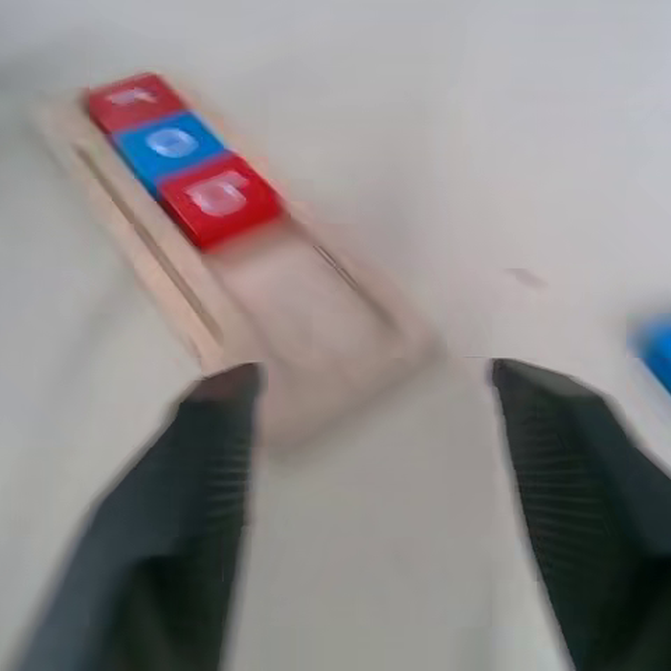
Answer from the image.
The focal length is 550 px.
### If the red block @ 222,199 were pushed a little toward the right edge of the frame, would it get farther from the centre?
No

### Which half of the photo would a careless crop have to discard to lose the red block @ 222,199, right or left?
Left

